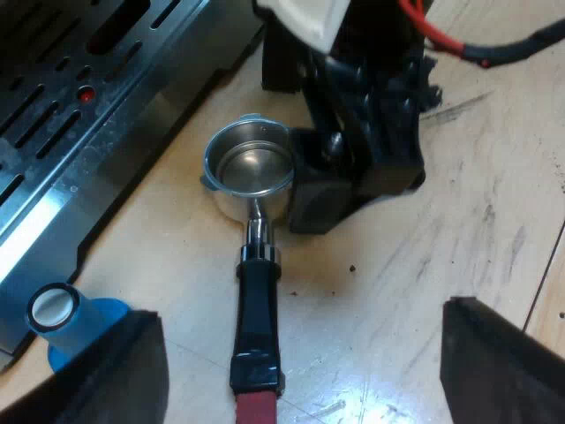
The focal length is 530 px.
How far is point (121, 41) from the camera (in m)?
0.33
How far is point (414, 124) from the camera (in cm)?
19.6
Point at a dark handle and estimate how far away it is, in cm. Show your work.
Pixel: (256, 359)
Edge pixels: (256, 260), (256, 391)
Apparent size = 391 - 260 = 131 px
Actual size ≈ 7.1 cm
Distance = focal length × actual size / apparent size = 530 × 7.1 / 131 = 28.7 cm
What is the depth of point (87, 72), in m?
0.32
